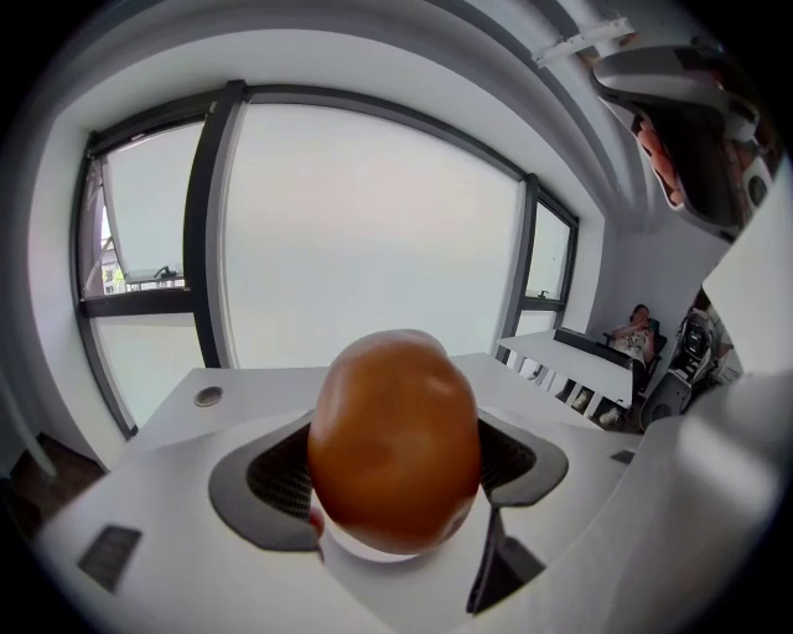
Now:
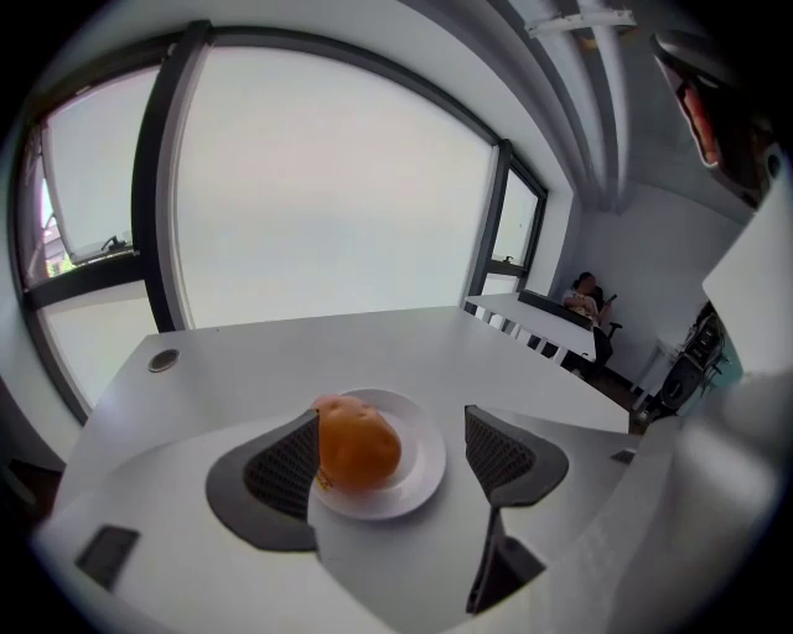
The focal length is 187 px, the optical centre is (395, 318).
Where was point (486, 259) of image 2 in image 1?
[519, 296]
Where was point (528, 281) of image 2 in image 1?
[564, 317]
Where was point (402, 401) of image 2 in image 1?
hidden
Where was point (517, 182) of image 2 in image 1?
[547, 215]
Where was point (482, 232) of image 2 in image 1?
[514, 269]
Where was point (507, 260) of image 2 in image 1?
[542, 295]
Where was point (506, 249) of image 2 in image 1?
[540, 284]
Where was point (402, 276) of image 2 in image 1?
[434, 318]
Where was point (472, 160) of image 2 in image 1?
[499, 198]
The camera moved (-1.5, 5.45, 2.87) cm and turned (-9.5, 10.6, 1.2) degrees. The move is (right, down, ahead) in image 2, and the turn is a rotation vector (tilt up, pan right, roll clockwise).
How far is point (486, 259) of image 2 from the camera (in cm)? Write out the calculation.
In image 1: (519, 296)
Lens distortion: too large to triangulate
Depth ≈ 119.4 cm
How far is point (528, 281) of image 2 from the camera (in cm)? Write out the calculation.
In image 1: (564, 317)
Lens distortion: too large to triangulate
Depth ≈ 170.9 cm
